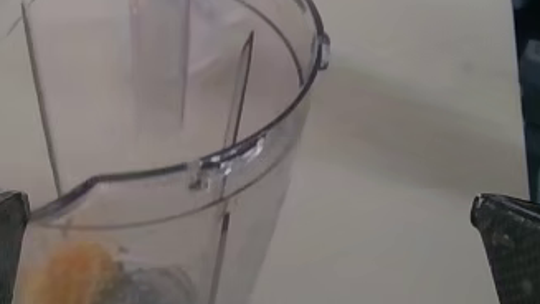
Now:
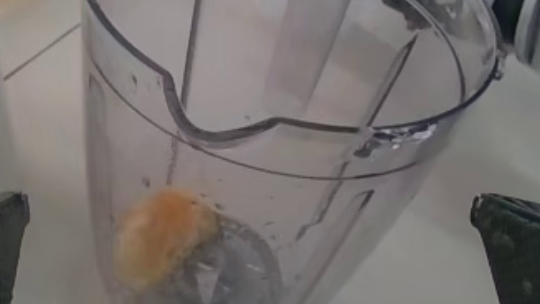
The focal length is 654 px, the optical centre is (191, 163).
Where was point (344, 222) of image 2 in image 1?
[215, 248]
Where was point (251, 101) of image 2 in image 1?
[121, 130]
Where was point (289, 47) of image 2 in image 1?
[140, 69]
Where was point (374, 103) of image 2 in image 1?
[233, 106]
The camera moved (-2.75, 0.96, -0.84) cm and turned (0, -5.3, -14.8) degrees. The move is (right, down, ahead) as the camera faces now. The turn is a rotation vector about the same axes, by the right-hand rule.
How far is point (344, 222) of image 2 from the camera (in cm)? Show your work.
Match in image 1: (215, 248)
Lens distortion: small
Corrected for the turn = (215, 248) rotated by (0, 5.3, 14.8) degrees = (253, 260)
Shift in x = 253 - 344 = -91 px
Pixels from centre = 253 - 191 = 62 px
Depth = (focal length * move right - pixels from centre * move ahead) / shift = (654 * (-2.75) - 62 * (-0.84)) / (-91) = (-1798.5 - (-52.08)) / (-91) = -1746.42 / (-91) = 19.2 cm
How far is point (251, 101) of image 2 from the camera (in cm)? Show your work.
Match in image 1: (121, 130)
Lens distortion: small
Corrected for the turn = (121, 130) rotated by (0, 5.3, 14.8) degrees = (192, 121)
Shift in x = 192 - 251 = -59 px
Pixels from centre = 192 - 191 = 1 px
Depth = (focal length * move right - pixels from centre * move ahead) / shift = (654 * (-2.75) - 1 * (-0.84)) / (-59) = (-1798.5 - (-0.84)) / (-59) = -1797.66 / (-59) = 30.5 cm
